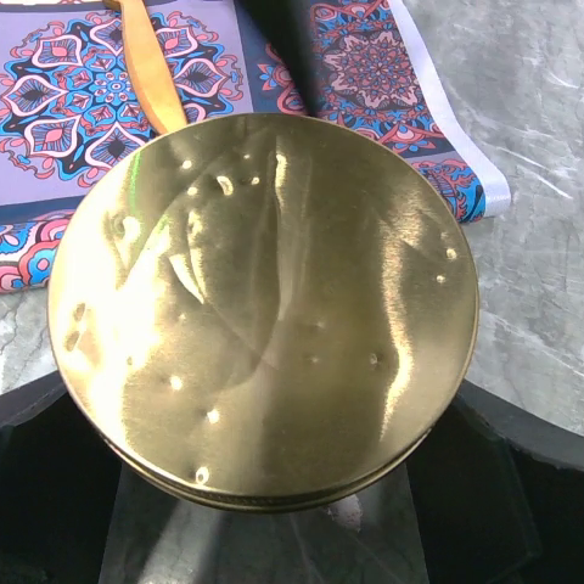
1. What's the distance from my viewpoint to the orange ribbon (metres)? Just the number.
0.204
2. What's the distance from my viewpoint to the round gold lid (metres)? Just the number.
0.087
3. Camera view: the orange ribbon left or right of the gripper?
left
